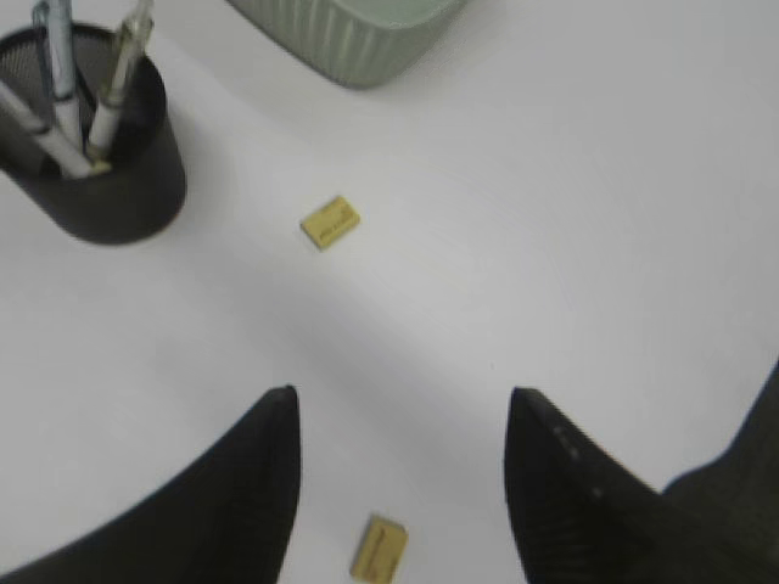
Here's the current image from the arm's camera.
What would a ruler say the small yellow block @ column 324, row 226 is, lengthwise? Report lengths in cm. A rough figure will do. Physically, the small yellow block @ column 324, row 226 is about 3 centimeters in length.
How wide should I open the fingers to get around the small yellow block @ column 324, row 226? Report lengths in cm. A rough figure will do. Width-wise, the small yellow block @ column 324, row 226 comes in at 2 centimeters.
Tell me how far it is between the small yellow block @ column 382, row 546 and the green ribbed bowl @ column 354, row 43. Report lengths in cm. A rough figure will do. The straight-line distance between the small yellow block @ column 382, row 546 and the green ribbed bowl @ column 354, row 43 is 28 centimeters.
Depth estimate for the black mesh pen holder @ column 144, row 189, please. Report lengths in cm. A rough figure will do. Looking through the camera, the black mesh pen holder @ column 144, row 189 is about 30 centimeters away.
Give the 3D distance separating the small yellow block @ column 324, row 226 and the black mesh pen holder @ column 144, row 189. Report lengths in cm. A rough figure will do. The black mesh pen holder @ column 144, row 189 lies at a distance from the small yellow block @ column 324, row 226 of about 11 centimeters.
